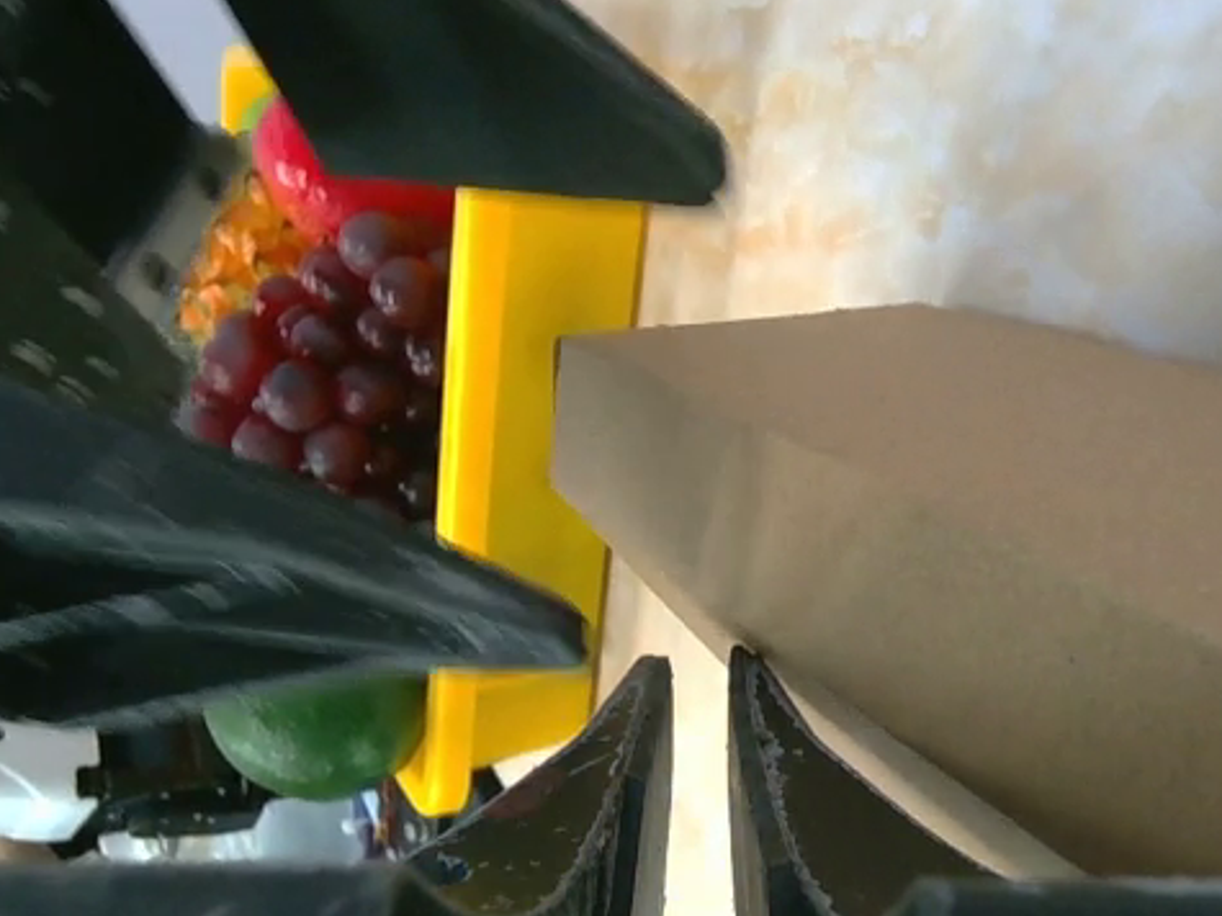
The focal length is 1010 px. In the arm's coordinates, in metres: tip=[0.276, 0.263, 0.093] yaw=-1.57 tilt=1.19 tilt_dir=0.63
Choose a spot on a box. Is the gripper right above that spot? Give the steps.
Box: pixel (1202, 618)
Going straight down, the gripper lands at: (1048, 638)
Error right in the image ≈ 0.077 m
Error up in the image ≈ 0.015 m
Image right, in the arm's axes = (cos(yaw), sin(yaw)) = (cos(-1.57), sin(-1.57)) = (0.001, -1.000)
Image up, in the arm's axes = (-sin(yaw), cos(yaw)) = (1.000, 0.001)
Move = error right · image right + error up · image up = 0.077 · (0.001, -1.000) + 0.015 · (1.000, 0.001) = (0.015, -0.077) m
Goal = tip + move = (0.276, 0.263) + (0.015, -0.077) = (0.291, 0.186) m
Length of the move = √(0.015² + (-0.077)²) = 0.078 m
Lined up (within 0.02 m)? 0.078 ≥ 0.02, so no
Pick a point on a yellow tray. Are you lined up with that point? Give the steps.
Yellow tray: pixel (546, 271)
Going straight down, the gripper lands at: (1048, 638)
Error right in the image ≈ -0.142 m
Error up in the image ≈ 0.092 m
Image right, in the arm's axes = (cos(yaw), sin(yaw)) = (cos(-1.57), sin(-1.57)) = (0.001, -1.000)
Image up, in the arm's axes = (-sin(yaw), cos(yaw)) = (1.000, 0.001)
Move = error right · image right + error up · image up = -0.142 · (0.001, -1.000) + 0.092 · (1.000, 0.001) = (0.092, 0.142) m
Goal = tip + move = (0.276, 0.263) + (0.092, 0.142) = (0.368, 0.405) m
Length of the move = √(0.092² + 0.142²) = 0.169 m
Lined up (within 0.02 m)? 0.169 ≥ 0.02, so no
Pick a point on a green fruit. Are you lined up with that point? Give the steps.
Green fruit: pixel (310, 742)
Going straight down, the gripper lands at: (1048, 638)
Error right in the image ≈ -0.186 m
Error up in the image ≈ -0.044 m
Image right, in the arm's axes = (cos(yaw), sin(yaw)) = (cos(-1.57), sin(-1.57)) = (0.001, -1.000)
Image up, in the arm's axes = (-sin(yaw), cos(yaw)) = (1.000, 0.001)
Move = error right · image right + error up · image up = -0.186 · (0.001, -1.000) + (-0.044) · (1.000, 0.001) = (-0.044, 0.186) m
Goal = tip + move = (0.276, 0.263) + (-0.044, 0.186) = (0.232, 0.449) m
Length of the move = √((-0.044)² + 0.186²) = 0.191 m
Lined up (within 0.02 m)? 0.191 ≥ 0.02, so no
